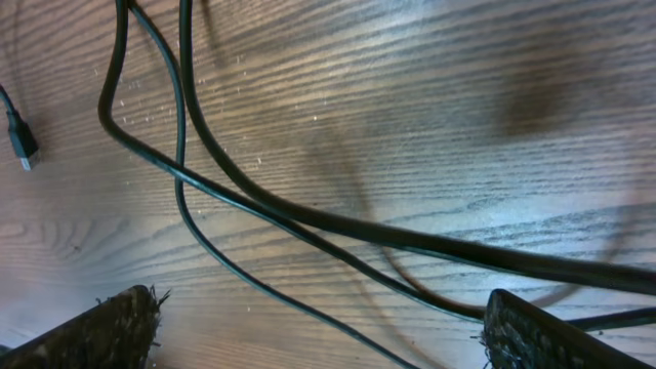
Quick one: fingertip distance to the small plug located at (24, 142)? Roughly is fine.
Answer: approx. 28 cm
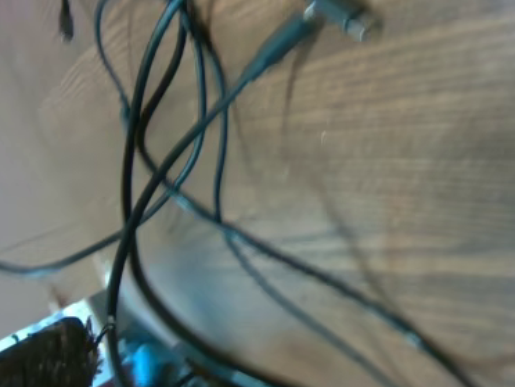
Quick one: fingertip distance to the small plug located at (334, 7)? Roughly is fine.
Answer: approx. 12 cm
